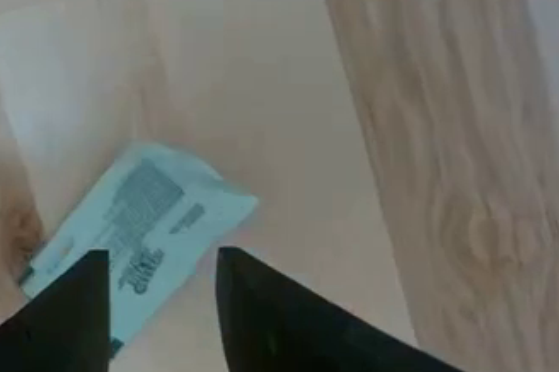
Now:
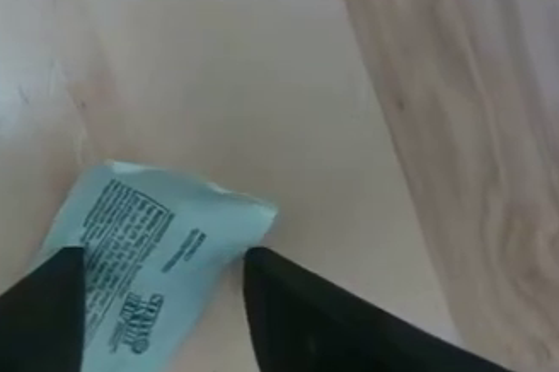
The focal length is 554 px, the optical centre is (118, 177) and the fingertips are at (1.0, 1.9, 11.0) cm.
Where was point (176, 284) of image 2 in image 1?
[176, 244]
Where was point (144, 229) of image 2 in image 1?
[160, 199]
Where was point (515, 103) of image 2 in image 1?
[456, 121]
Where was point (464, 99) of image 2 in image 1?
[418, 114]
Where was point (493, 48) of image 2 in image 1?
[441, 80]
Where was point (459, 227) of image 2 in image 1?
[410, 212]
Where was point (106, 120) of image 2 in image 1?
[157, 105]
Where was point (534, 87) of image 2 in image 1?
[471, 111]
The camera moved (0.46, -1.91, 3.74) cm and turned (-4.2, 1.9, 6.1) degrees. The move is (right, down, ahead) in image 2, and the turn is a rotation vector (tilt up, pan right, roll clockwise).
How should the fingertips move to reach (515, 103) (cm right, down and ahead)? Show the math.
Match in image 1: (456, 121)
Lens distortion: small
With the camera's turn undone = (456, 121) rotated by (4.2, -1.9, -6.1) degrees = (425, 47)
Shift in x = 425 - 515 = -90 px
Pixels from centre = 425 - 118 = 307 px
Depth = (focal length × move right - pixels from centre × move ahead) / shift = (554 × 0.46 - 307 × 3.74) / (-90) = (254.84 - 1148.18) / (-90) = -893.34 / (-90) = 9.9 cm
Right of the camera = (x - centre x) × depth / focal length = (515 - 118) × 9.9 / 554 = 7.1 cm
Down from the camera = (y - centre y) × depth / focal length = (103 - 177) × 9.9 / 554 = -1.3 cm
Offset = (right, down, depth) - fingertips = (7.1, -1.3, 9.9) - (1.0, 1.9, 11.0) = (6.1, -3.2, -1.1) cm
Is that point where the fingertips would close? no
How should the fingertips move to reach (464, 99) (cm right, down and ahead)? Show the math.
Match in image 1: (418, 114)
Lens distortion: small
With the camera's turn undone = (418, 114) rotated by (4.2, -1.9, -6.1) degrees = (388, 43)
Shift in x = 388 - 464 = -76 px
Pixels from centre = 388 - 118 = 270 px
Depth = (focal length × move right - pixels from centre × move ahead) / shift = (554 × 0.46 - 270 × 3.74) / (-76) = (254.84 - 1009.8) / (-76) = -754.96 / (-76) = 9.9 cm
Right of the camera = (x - centre x) × depth / focal length = (464 - 118) × 9.9 / 554 = 6.2 cm
Down from the camera = (y - centre y) × depth / focal length = (99 - 177) × 9.9 / 554 = -1.4 cm
Offset = (right, down, depth) - fingertips = (6.2, -1.4, 9.9) - (1.0, 1.9, 11.0) = (5.2, -3.3, -1.1) cm
Is that point where the fingertips would close? no
